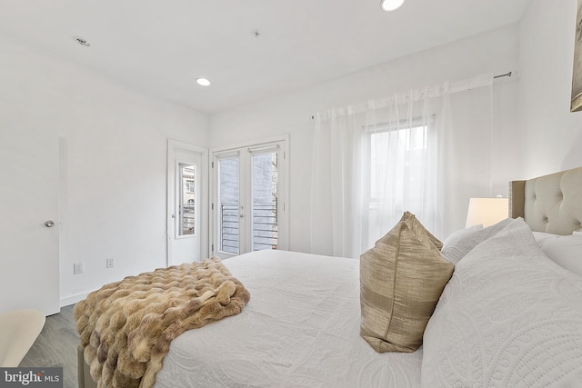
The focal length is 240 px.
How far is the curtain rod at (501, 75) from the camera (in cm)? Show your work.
Opposite edges: (493, 78), (512, 73)
True size ≈ 17.8 cm
Size in the image = √((512 − 493)² + (78 − 73)²) = 20 px
Distance = focal length × true size ÷ size in the image = 240 × 17.8 ÷ 20 = 213.6 cm
